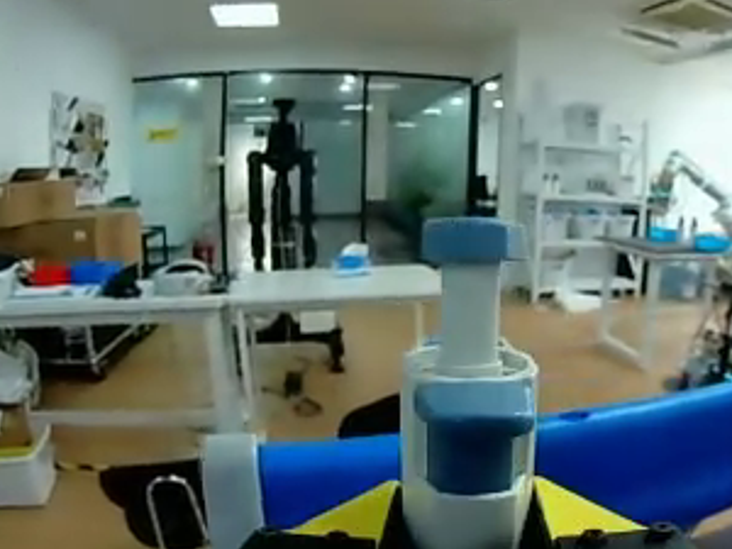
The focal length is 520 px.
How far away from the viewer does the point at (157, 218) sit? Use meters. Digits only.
5.60
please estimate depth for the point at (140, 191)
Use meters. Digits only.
5.53
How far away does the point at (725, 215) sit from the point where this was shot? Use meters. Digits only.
2.23
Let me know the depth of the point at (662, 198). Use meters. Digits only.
2.54
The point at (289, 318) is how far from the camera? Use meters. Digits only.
3.17
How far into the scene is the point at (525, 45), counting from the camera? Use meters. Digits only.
4.33
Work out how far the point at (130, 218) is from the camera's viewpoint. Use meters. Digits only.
3.26
